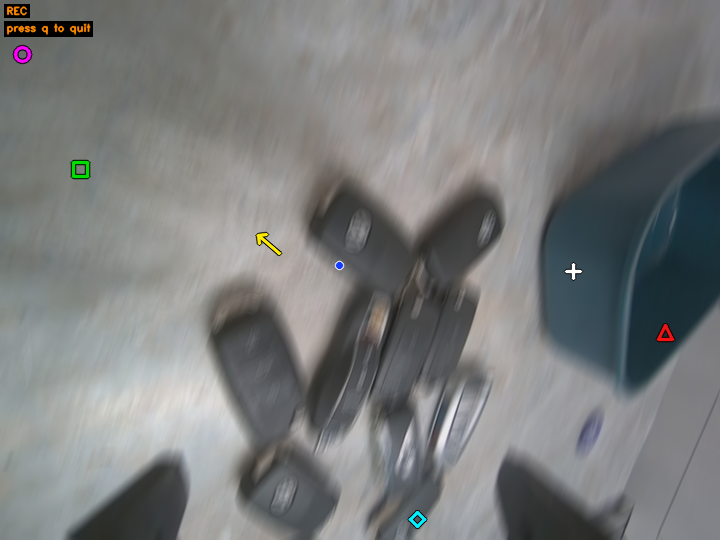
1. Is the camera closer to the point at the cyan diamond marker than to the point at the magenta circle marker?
Nope
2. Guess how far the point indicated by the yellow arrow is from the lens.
15 centimetres
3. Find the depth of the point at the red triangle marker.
34 centimetres
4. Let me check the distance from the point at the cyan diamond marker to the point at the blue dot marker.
20 centimetres
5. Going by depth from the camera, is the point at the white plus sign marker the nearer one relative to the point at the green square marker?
Nope
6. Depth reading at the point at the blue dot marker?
17 centimetres
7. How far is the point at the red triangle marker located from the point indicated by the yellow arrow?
39 centimetres
